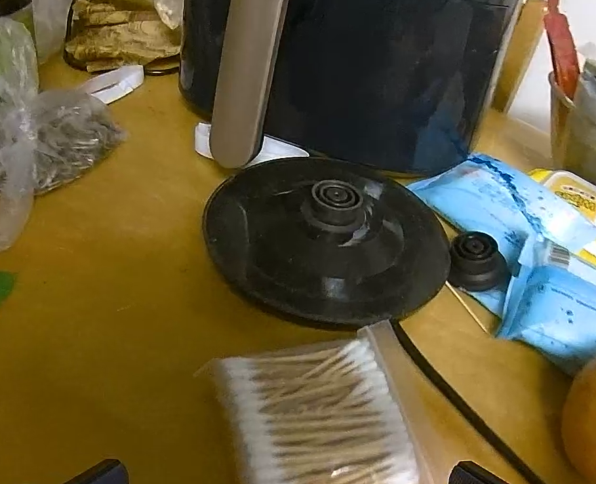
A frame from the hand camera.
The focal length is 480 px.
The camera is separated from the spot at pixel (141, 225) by 289 mm.
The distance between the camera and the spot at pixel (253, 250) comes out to 264 mm.
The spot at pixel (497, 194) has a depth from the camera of 336 mm.
